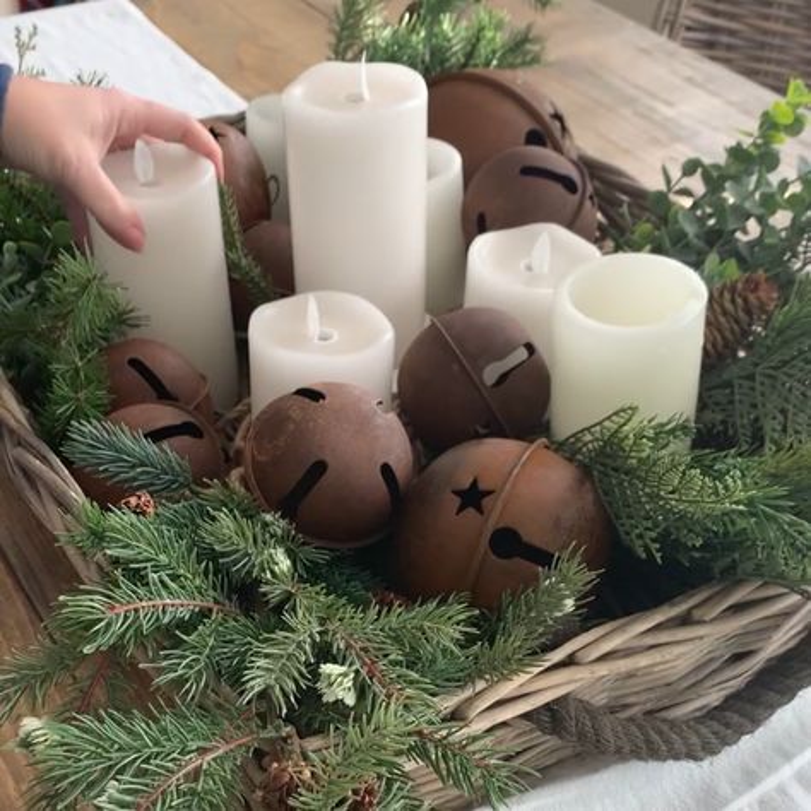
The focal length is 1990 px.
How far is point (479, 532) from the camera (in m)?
0.968
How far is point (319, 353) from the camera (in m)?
1.075
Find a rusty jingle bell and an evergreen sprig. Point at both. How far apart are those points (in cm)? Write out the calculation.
Rusty jingle bell: pixel (495, 520), depth ≈ 96.6 cm
Evergreen sprig: pixel (125, 457), depth ≈ 101.0 cm
Gap in the image plane ≈ 18.8 cm
Depth gap = 101.0 − 96.6 = 4.4 cm
Distance = √(gap in the image plane² + depth gap²) = √(18.8² + 4.4²) = 19.3 cm
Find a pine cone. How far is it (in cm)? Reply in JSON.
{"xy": [736, 315], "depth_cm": 108.9}
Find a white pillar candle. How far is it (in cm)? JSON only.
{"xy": [361, 185], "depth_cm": 113.6}
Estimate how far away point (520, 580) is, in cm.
96.7
